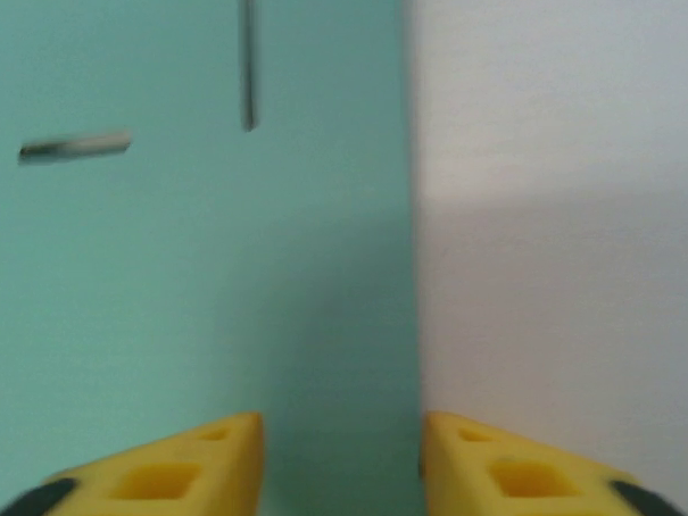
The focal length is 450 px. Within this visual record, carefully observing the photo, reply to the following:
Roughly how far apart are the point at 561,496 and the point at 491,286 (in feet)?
0.134

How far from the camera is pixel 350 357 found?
0.097 meters

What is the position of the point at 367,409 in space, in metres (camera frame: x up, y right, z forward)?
(-0.032, 0.005, 0.094)

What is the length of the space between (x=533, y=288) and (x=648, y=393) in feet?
0.091

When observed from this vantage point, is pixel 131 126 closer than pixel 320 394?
No

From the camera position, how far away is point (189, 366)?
10.6cm

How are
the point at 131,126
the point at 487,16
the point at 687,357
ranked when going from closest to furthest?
the point at 687,357
the point at 487,16
the point at 131,126

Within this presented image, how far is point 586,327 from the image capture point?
86mm

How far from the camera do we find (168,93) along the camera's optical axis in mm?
120

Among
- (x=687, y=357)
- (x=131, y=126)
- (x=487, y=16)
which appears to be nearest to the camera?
(x=687, y=357)

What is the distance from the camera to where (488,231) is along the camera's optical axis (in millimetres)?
95

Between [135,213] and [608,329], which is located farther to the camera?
[135,213]

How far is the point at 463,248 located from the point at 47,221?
0.369 ft

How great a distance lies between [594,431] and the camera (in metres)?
0.084

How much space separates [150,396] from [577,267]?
10.2 cm

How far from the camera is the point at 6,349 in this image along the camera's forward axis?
0.123m

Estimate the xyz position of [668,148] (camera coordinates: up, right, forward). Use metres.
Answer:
(0.021, 0.063, 0.086)

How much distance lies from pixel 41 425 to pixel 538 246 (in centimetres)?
13.3

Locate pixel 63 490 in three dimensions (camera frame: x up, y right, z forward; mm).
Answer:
(-32, -39, 61)

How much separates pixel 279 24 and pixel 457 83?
0.049 metres

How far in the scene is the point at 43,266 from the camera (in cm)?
12.2

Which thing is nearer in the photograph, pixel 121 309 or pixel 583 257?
pixel 583 257

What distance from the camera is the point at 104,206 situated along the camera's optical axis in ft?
0.396
